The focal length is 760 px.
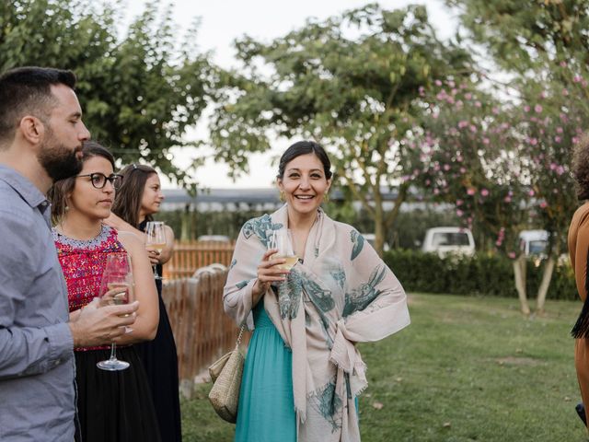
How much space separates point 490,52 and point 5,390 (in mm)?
13452

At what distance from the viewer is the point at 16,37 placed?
9352 mm

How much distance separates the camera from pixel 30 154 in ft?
7.46

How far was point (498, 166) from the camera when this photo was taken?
15.9 m

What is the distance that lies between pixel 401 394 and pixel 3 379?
22.2 feet

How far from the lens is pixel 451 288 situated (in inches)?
861

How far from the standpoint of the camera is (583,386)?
157 inches

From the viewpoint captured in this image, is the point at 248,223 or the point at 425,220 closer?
the point at 248,223

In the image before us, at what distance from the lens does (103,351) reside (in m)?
3.29

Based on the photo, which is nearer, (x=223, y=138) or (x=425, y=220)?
(x=223, y=138)

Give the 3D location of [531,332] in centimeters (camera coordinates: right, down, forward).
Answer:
(418, 197, 1339)

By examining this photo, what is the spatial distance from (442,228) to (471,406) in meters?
19.3

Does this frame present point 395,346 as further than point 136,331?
Yes

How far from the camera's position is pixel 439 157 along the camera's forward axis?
16.7 meters

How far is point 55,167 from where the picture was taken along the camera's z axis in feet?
7.58

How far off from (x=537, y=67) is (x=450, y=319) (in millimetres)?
5260

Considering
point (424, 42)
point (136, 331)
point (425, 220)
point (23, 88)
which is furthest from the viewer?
point (425, 220)

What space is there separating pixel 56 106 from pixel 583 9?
37.0 ft

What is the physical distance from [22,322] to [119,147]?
9.43 meters

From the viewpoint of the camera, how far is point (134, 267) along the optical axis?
317cm

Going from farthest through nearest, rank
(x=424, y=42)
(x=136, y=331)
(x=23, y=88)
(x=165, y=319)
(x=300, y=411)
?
(x=424, y=42) > (x=165, y=319) > (x=300, y=411) > (x=136, y=331) > (x=23, y=88)

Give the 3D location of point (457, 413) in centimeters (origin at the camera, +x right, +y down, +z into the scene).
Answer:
(163, 192, 757)

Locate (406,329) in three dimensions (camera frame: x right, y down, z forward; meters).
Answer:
(1.99, 1.93, 13.53)
